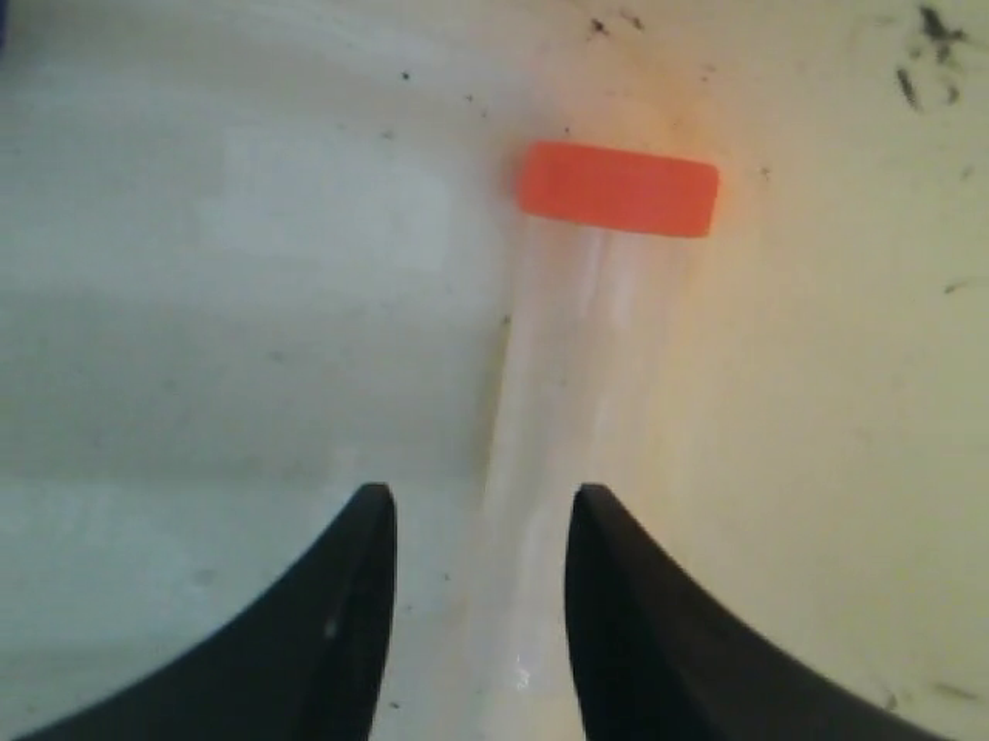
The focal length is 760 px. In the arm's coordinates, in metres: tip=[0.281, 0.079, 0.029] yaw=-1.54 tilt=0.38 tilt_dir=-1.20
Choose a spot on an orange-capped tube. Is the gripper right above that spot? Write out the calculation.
Orange-capped tube: pixel (541, 388)
Where the gripper would land: (428, 465)
Gap right in the picture ≈ 0.023 m
Gap up in the picture ≈ 0.013 m
Picture right, in the arm's axes = (cos(yaw), sin(yaw)) = (cos(-1.54), sin(-1.54)) = (0.031, -1.000)
Picture up, in the arm's axes = (-sin(yaw), cos(yaw)) = (1.000, 0.031)
Move = gap right * picture right + gap up * picture up = 0.023 * (0.031, -1.000) + 0.013 * (1.000, 0.031) = (0.014, -0.023) m
Target = tip + move = (0.281, 0.079) + (0.014, -0.023) = (0.295, 0.056) m
Distance to move = sqrt(0.014^2 + (-0.023)^2) = 0.027 m
Lined up (within 0.02 m)? 0.027 >= 0.02, so no
